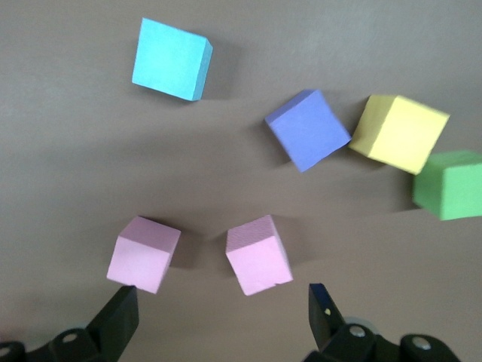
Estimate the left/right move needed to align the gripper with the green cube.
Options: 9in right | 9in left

9in right

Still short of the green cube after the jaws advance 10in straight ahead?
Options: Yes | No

No

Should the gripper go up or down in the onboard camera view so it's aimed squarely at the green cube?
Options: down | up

up

